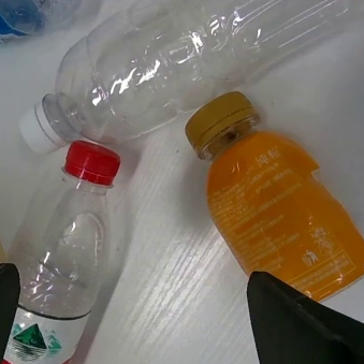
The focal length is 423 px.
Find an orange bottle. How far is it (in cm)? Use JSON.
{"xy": [283, 211], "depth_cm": 20.5}
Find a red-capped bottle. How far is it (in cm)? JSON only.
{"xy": [57, 292], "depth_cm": 25.5}
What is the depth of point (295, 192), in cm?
20.5
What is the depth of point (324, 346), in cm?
8.4
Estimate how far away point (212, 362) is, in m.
0.286
